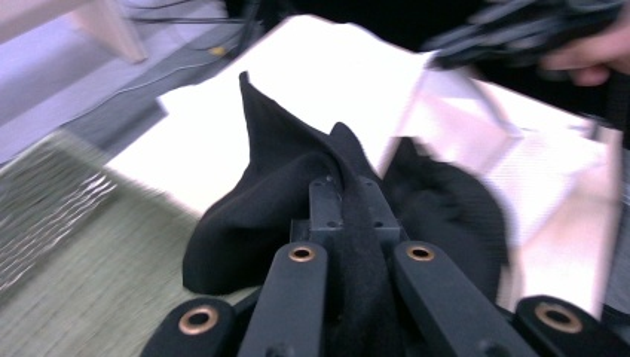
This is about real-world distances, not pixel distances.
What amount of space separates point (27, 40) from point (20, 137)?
2.392ft

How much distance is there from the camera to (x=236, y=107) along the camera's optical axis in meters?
0.51

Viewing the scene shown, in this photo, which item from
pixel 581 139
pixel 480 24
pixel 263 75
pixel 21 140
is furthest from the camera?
pixel 21 140

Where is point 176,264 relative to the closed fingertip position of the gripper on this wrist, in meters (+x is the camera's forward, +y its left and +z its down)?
(0.257, 0.170, 0.091)

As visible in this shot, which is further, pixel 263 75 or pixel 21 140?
pixel 21 140

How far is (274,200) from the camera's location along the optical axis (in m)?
0.13

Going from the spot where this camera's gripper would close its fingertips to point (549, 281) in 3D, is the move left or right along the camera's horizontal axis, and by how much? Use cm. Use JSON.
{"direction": "right", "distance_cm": 25.2}

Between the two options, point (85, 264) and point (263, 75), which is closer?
point (85, 264)

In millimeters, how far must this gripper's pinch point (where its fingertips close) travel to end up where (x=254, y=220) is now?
37

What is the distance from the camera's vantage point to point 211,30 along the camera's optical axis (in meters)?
1.80

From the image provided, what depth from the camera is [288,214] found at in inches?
4.89

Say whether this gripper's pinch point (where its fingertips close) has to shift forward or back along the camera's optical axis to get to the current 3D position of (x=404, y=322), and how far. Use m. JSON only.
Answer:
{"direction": "back", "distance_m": 0.047}

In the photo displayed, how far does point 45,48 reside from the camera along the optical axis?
1693 mm

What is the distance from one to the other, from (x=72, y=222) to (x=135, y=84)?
4.607ft

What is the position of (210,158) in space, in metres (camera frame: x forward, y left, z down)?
(0.455, 0.148, -0.029)

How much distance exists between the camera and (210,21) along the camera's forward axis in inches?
72.87

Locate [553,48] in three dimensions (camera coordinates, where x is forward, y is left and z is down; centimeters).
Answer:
(26.9, -20.0, -11.0)

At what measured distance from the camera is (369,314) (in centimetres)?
6.5

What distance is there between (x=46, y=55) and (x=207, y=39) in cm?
81.6

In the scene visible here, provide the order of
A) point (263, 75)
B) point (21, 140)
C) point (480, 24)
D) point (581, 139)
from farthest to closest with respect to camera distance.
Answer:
point (21, 140)
point (263, 75)
point (581, 139)
point (480, 24)

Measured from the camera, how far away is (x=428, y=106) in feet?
1.69

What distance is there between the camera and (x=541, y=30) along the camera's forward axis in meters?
0.26

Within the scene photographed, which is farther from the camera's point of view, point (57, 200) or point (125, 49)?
point (125, 49)

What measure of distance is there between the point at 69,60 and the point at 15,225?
5.738 feet

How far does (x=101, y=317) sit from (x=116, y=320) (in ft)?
0.06

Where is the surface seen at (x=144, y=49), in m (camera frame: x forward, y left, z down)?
(1.695, 0.901, -0.682)

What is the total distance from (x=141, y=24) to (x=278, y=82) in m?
1.74
